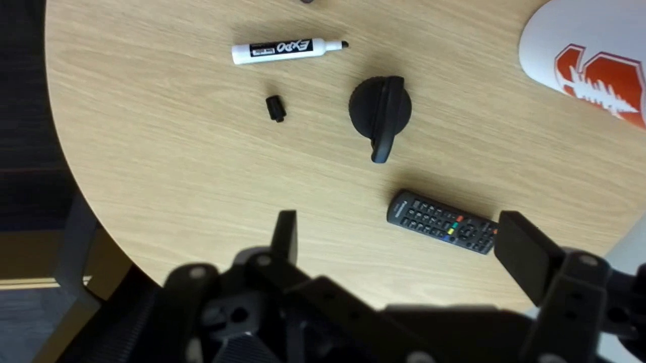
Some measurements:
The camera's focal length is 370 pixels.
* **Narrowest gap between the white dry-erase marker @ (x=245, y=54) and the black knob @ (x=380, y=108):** 3.9 cm
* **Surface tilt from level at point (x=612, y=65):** 90°
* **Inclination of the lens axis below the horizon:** 62°
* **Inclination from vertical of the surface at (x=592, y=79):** 1°
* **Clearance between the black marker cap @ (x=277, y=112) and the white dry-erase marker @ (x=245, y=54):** 3.9 cm
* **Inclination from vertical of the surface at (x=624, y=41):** 1°
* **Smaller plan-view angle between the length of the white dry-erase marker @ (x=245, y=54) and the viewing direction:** 90°
